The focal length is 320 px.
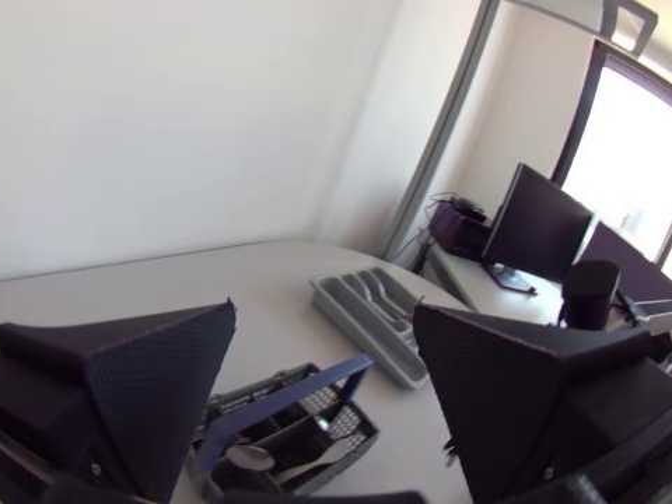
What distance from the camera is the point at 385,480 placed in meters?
0.413

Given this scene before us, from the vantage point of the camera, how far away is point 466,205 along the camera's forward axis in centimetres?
147.8

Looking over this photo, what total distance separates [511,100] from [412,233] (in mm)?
1354

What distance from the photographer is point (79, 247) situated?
1.703ft

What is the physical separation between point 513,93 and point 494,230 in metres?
1.364

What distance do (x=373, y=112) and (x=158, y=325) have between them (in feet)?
3.621

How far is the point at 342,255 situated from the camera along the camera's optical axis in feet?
3.531

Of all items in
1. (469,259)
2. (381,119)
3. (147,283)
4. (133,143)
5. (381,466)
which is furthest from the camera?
(469,259)

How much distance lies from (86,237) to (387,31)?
104.7 cm

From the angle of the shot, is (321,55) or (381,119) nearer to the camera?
(321,55)

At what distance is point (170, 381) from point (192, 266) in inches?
28.57

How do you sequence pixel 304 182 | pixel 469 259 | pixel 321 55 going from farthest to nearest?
pixel 469 259
pixel 304 182
pixel 321 55

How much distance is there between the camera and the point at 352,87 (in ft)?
2.912

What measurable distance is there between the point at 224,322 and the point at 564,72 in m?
2.609

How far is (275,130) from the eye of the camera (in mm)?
774

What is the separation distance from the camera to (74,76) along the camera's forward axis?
0.343 meters

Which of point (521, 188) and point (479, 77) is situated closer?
point (521, 188)

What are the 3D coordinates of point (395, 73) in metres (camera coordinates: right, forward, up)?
(0.221, 0.998, 0.636)

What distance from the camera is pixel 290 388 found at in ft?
0.916

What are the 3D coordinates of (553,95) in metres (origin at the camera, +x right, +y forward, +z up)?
(1.594, 1.687, 1.081)

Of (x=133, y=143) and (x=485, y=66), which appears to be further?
(x=485, y=66)

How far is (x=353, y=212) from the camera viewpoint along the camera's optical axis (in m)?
1.275

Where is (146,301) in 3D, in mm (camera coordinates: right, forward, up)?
(-383, 558, -108)
